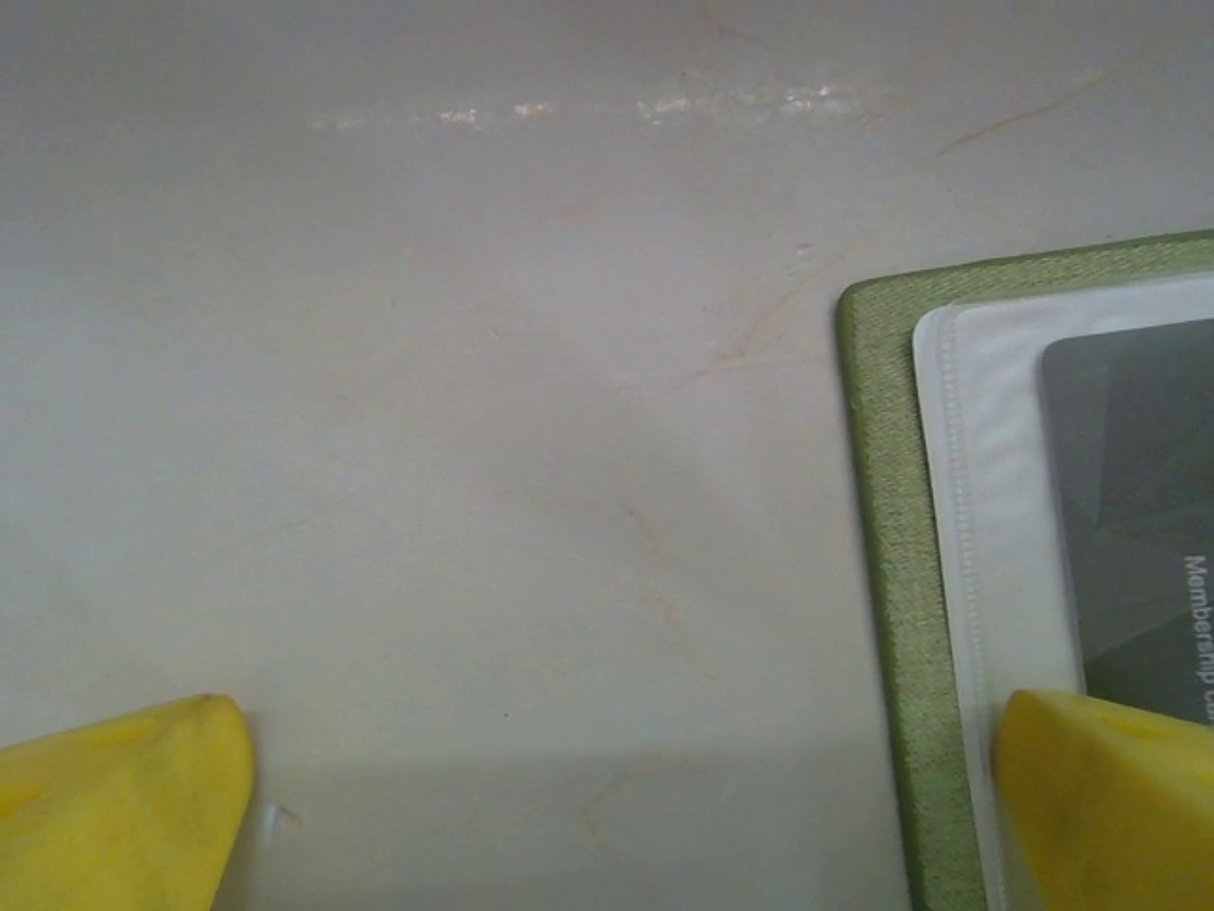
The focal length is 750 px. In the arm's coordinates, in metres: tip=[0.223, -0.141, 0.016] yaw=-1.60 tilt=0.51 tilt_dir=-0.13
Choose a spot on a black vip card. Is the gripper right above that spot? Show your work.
Black vip card: at (1127, 393)
Where the gripper would land: (618, 722)
Gap right in the image: about 0.069 m
Gap up in the image: about 0.042 m
Image right, in the arm's axes = (cos(yaw), sin(yaw)) = (cos(-1.60), sin(-1.60)) = (-0.029, -1.000)
Image up, in the arm's axes = (-sin(yaw), cos(yaw)) = (1.000, -0.029)
Move = gap right * image right + gap up * image up = 0.069 * (-0.029, -1.000) + 0.042 * (1.000, -0.029) = (0.040, -0.070) m
New position = tip + move = (0.223, -0.141) + (0.040, -0.070) = (0.263, -0.211) m
Length of the move = sqrt(0.040^2 + (-0.070)^2) = 0.081 m
Lined up (within 0.02 m)? 0.081 >= 0.02, so no
